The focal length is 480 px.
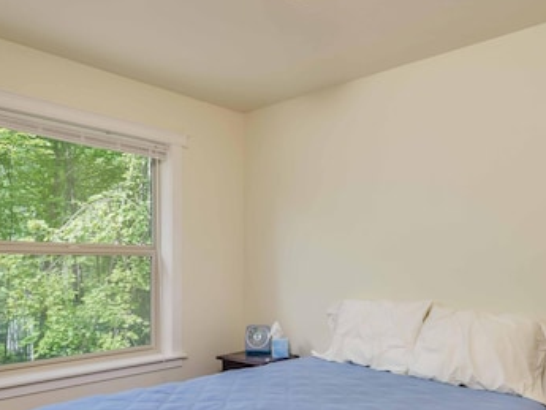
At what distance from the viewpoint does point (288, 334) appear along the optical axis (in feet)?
11.6

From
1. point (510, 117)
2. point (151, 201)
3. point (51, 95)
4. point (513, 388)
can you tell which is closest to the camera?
point (513, 388)

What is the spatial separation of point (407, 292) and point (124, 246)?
1932mm

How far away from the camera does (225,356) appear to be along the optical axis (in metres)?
3.39

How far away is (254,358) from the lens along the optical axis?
3300mm

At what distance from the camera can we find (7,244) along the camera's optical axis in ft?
9.48

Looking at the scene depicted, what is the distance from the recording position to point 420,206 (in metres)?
2.83

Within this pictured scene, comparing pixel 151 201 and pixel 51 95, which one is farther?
pixel 151 201

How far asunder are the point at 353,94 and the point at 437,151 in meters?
0.77

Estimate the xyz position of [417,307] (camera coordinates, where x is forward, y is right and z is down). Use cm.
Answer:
(264, 84, 60)

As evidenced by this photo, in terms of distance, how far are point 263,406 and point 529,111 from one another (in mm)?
1958

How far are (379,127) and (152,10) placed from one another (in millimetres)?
1460

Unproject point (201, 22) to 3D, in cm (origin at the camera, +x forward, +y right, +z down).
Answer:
(257, -34, -90)

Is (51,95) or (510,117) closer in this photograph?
(510,117)

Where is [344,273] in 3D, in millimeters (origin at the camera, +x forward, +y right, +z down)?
(3197, 496, 470)

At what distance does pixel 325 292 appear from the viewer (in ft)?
10.9

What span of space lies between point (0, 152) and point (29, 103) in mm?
322

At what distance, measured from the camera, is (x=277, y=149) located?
3776 mm

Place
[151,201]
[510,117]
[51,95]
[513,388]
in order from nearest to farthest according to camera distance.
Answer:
1. [513,388]
2. [510,117]
3. [51,95]
4. [151,201]

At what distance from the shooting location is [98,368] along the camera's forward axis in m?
3.07

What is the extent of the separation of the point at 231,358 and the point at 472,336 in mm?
1736

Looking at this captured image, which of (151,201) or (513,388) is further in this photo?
(151,201)

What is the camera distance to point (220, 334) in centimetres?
374
